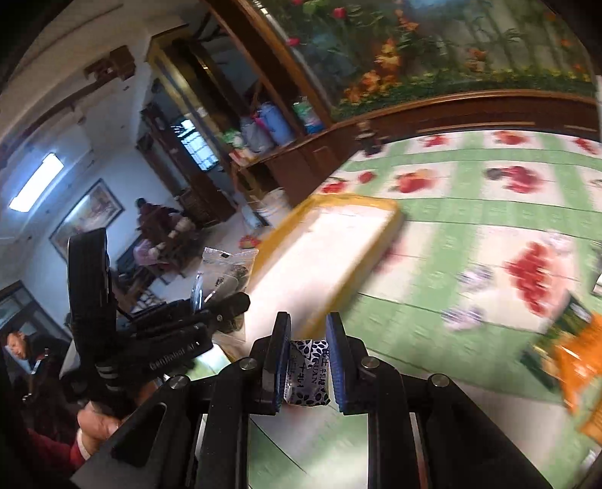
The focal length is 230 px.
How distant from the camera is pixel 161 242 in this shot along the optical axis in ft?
9.105

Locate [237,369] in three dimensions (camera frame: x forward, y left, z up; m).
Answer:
(0.072, 0.023, -0.044)

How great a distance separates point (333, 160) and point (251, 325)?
1420 mm

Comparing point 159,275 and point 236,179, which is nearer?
point 236,179

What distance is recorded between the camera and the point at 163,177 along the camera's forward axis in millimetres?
4174

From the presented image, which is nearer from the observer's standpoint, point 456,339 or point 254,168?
point 456,339

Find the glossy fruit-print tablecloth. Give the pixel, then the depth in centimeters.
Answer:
[452, 338], 16.5 centimeters

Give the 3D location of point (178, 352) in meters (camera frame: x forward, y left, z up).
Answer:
(0.126, 0.081, -0.070)

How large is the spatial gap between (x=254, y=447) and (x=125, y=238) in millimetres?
4941

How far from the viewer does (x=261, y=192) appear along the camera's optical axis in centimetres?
223.5

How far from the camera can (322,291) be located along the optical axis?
30.4 cm

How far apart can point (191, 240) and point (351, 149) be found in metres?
2.769

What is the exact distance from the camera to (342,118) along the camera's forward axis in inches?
52.39

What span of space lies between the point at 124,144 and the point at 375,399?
5503 millimetres

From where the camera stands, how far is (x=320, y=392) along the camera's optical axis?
97 mm

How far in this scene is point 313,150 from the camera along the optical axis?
1486mm

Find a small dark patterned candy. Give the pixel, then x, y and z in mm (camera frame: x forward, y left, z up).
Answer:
(308, 372), at (103, -3, -63)

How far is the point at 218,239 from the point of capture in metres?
3.279

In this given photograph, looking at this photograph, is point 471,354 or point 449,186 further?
point 449,186
